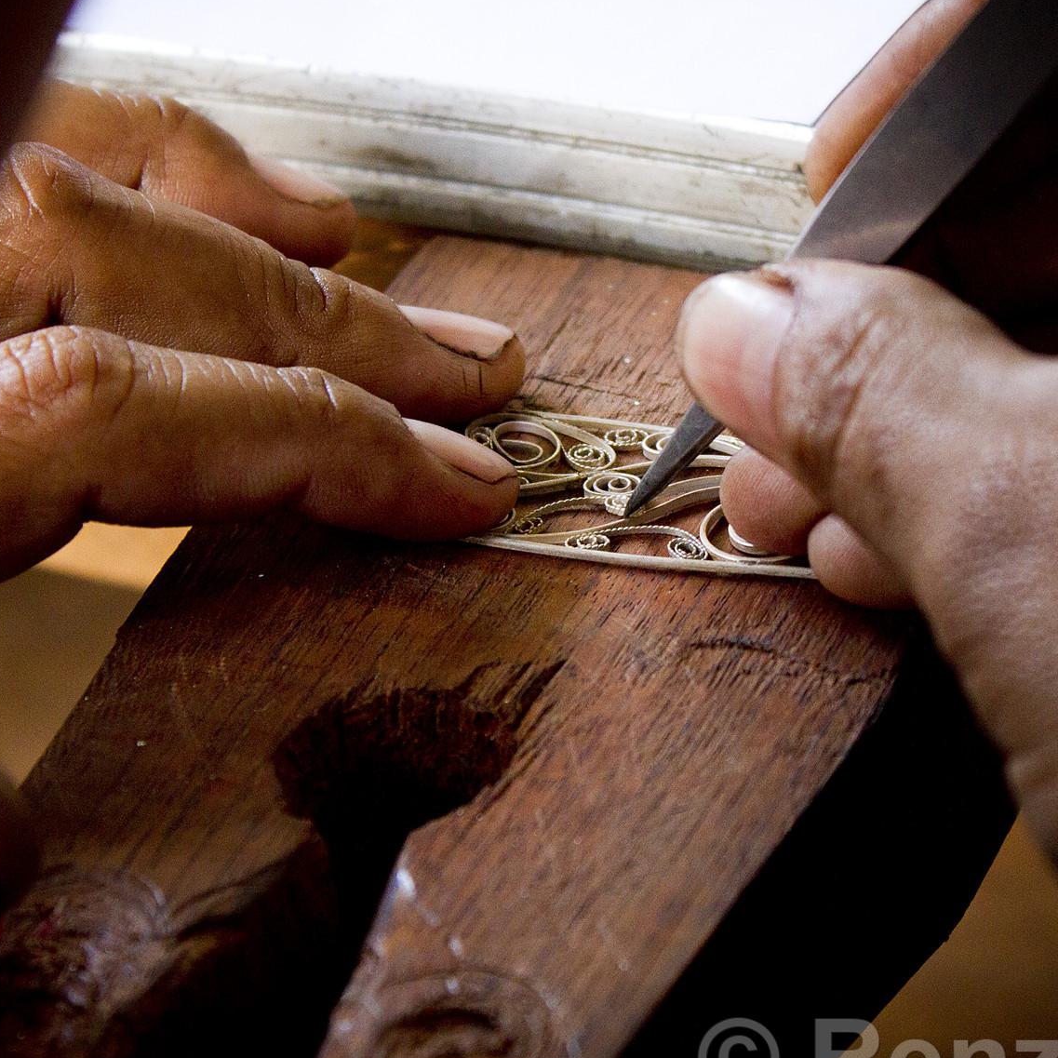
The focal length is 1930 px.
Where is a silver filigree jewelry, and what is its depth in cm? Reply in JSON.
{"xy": [606, 486], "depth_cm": 19.2}
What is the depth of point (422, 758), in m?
0.168
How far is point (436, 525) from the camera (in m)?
0.179
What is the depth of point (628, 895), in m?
0.147
